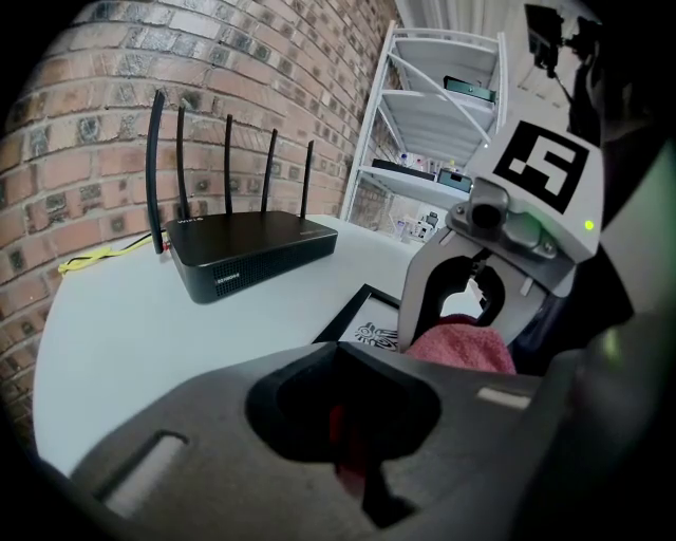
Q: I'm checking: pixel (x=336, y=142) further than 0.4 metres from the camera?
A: yes
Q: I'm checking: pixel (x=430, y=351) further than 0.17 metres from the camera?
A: no
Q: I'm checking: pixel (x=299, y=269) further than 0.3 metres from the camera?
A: no
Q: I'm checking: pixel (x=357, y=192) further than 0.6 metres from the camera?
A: yes
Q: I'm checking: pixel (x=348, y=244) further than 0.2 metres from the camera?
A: yes
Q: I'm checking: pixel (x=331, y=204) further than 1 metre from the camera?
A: no
